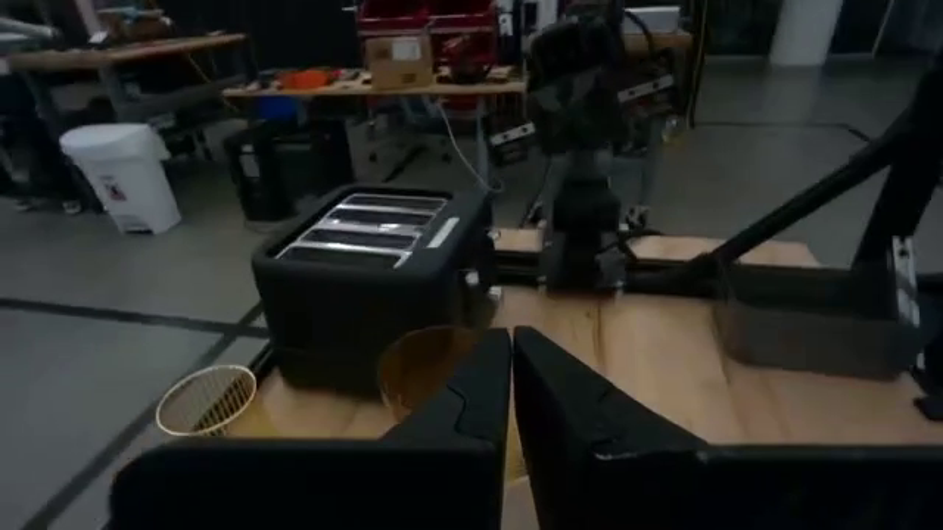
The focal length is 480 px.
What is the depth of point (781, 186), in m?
3.034
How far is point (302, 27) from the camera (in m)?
3.638
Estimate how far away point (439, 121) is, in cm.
364.7
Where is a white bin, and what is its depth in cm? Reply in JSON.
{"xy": [127, 174], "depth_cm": 257.0}
